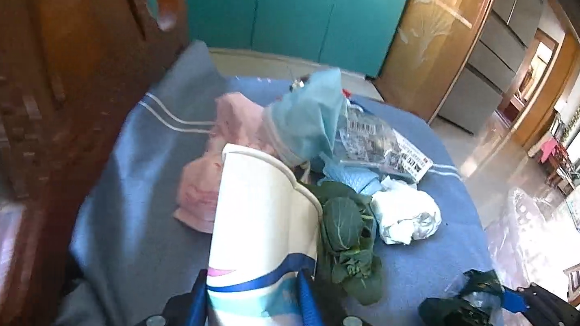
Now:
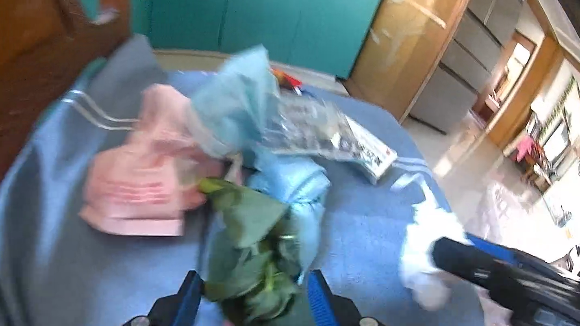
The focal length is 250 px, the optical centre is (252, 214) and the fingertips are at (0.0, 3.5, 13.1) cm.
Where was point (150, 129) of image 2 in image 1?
[228, 138]
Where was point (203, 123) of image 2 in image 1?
[282, 138]
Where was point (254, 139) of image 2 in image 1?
[324, 152]
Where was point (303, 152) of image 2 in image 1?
[363, 163]
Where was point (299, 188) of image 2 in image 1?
[361, 191]
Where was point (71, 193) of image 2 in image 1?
[152, 191]
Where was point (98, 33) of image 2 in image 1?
[164, 40]
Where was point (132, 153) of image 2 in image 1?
[219, 164]
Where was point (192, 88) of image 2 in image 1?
[258, 97]
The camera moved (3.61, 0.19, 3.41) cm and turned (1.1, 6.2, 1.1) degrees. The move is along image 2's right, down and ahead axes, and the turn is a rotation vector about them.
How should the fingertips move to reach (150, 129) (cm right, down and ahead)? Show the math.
Same point in image 1: (228, 138)
Lens distortion: too large to triangulate
Depth ≈ 15.2 cm
Right of the camera ≈ -6.9 cm
Down from the camera ≈ -5.7 cm
From the fingertips = (right, down, depth) − fingertips = (-6.9, -5.7, 15.2) − (0.0, 3.5, 13.1) = (-6.9, -9.2, 2.1) cm
Would closing now pinch that exact spot? no
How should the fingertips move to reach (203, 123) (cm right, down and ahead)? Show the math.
Same point in image 1: (282, 138)
Lens distortion: too large to triangulate
Depth ≈ 14.6 cm
Right of the camera ≈ -3.0 cm
Down from the camera ≈ -5.6 cm
From the fingertips = (right, down, depth) − fingertips = (-3.0, -5.6, 14.6) − (0.0, 3.5, 13.1) = (-3.0, -9.1, 1.5) cm
Would closing now pinch that exact spot? no
